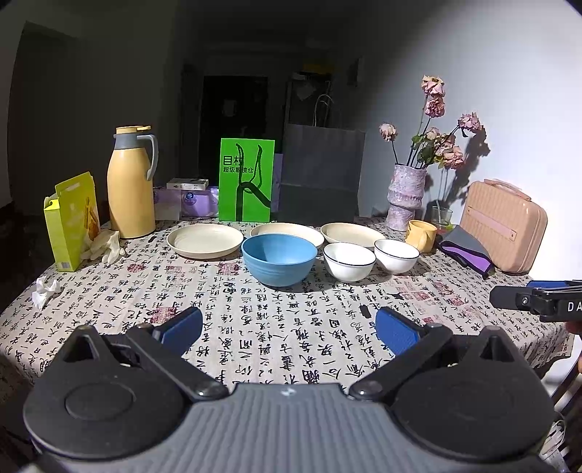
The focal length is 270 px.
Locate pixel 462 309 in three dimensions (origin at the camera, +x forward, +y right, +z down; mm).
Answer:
(499, 379, 148)

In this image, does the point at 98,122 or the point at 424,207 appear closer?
the point at 424,207

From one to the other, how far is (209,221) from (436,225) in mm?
848

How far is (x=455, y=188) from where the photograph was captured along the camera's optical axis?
3.584 feet

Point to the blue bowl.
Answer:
(279, 258)

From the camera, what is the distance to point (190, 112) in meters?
3.858

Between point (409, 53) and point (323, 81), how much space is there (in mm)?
1974

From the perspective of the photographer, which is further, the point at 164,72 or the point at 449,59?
the point at 164,72

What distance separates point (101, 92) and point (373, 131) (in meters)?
2.987

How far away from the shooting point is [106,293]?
0.442m

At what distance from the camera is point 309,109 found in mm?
3226

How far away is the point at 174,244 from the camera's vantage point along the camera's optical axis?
67.8cm

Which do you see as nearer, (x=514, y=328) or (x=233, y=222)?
(x=514, y=328)

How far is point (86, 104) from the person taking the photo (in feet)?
7.267

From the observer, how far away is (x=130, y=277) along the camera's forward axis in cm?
51.0

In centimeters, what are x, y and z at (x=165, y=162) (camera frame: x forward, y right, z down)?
(313.9, -159.8, -102.3)

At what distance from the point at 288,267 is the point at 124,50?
3.336 m

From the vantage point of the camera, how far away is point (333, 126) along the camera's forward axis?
10.284 feet
